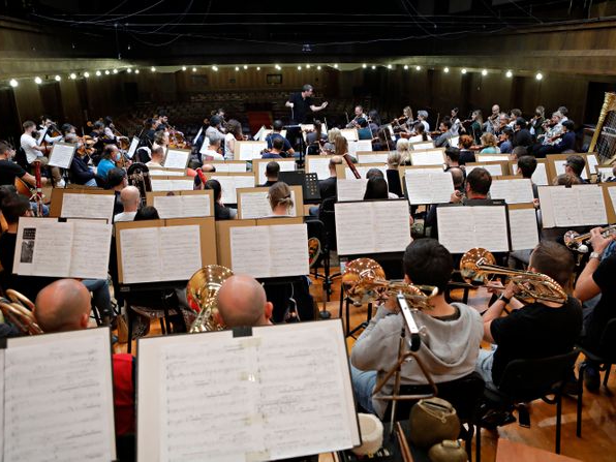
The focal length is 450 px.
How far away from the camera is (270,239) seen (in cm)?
377

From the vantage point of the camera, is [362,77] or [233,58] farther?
[362,77]

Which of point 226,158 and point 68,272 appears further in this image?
point 226,158

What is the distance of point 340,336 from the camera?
76.1 inches

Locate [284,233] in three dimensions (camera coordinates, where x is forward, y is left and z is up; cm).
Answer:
(377, 19, -2)

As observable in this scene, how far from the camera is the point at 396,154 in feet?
21.2

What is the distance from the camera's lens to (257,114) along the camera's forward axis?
20191 mm

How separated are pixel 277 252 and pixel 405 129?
32.4ft

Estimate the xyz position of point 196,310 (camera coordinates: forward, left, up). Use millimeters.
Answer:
(3263, 795, -570)

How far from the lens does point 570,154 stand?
657cm

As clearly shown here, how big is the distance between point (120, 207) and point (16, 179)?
249 cm

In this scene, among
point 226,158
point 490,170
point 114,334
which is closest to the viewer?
point 114,334

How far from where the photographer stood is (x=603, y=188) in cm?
456

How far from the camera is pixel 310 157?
7.13 meters

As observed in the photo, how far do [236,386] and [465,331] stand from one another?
4.02 feet

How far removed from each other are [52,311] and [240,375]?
3.82 ft

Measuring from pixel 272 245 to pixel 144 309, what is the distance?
51.3 inches

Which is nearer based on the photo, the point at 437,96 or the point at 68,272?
the point at 68,272

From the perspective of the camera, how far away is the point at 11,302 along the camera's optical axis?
313 centimetres

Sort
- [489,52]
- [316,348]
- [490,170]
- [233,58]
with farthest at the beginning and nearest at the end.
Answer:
[233,58] > [489,52] > [490,170] > [316,348]

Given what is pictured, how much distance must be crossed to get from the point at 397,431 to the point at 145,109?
2111 cm

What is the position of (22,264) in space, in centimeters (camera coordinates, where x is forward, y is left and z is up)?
(376, 234, -27)

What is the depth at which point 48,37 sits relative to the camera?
11.2 meters
